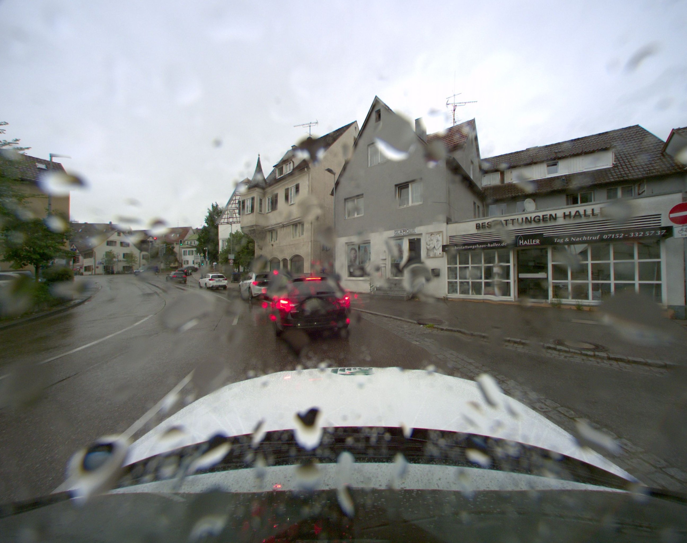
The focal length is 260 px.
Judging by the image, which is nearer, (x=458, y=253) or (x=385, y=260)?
(x=458, y=253)

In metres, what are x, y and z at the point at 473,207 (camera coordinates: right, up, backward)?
(8.30, 4.05, -17.06)

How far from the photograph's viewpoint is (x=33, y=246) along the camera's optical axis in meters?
10.6

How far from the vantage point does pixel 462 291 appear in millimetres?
12186

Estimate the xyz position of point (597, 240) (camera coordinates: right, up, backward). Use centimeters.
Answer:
(842, 98, -870)

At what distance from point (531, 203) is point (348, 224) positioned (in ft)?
41.4

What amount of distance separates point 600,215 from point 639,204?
916 mm

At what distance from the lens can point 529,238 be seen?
983cm

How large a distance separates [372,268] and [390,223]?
2.81 m

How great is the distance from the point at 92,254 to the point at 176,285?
175ft

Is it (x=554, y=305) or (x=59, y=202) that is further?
(x=59, y=202)

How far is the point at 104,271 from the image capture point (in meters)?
62.7

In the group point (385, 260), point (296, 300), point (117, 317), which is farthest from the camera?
point (385, 260)

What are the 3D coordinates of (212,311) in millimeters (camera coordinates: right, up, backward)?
(-5253, -1602, -9985)

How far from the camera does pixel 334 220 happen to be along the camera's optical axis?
17262 millimetres

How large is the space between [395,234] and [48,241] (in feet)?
52.1

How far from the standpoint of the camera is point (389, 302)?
12.6m

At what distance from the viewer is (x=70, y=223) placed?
1220cm

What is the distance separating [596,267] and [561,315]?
2.93 m

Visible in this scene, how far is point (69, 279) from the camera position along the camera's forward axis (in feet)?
45.2

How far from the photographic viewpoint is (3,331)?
7811 millimetres

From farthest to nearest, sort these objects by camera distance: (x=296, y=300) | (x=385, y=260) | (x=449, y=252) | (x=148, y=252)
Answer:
1. (x=148, y=252)
2. (x=385, y=260)
3. (x=449, y=252)
4. (x=296, y=300)

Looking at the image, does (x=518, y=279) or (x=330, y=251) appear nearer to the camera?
(x=518, y=279)
